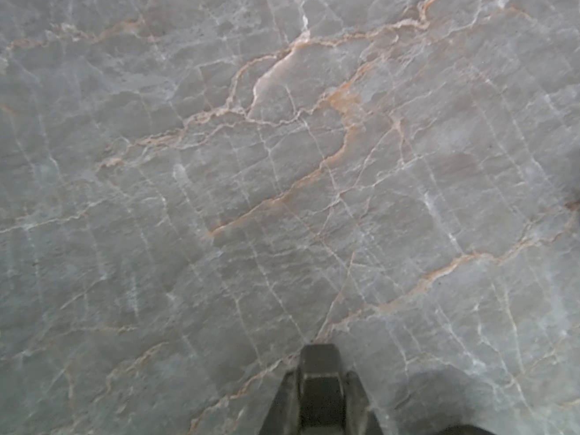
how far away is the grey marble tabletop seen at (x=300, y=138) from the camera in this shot Along the camera's viewing axis, the grey marble tabletop seen at (x=300, y=138) is 111 mm out.
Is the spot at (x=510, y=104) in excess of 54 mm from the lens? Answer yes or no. Yes.
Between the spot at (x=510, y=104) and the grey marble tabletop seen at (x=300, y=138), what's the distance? Taking depth into account, the spot at (x=510, y=104) and the grey marble tabletop seen at (x=300, y=138) are 83 mm apart.
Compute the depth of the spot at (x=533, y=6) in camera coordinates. In camera coordinates, the spot at (x=533, y=6) has a depth of 112 mm.
